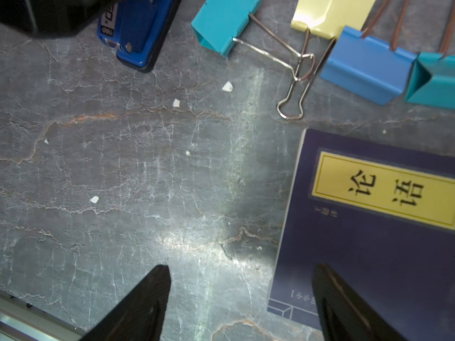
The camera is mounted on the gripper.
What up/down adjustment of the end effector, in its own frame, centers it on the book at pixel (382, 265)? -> down by 2.5 cm
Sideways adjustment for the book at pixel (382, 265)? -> right by 9.7 cm
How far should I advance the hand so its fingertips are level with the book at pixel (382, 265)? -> about 2.7 cm
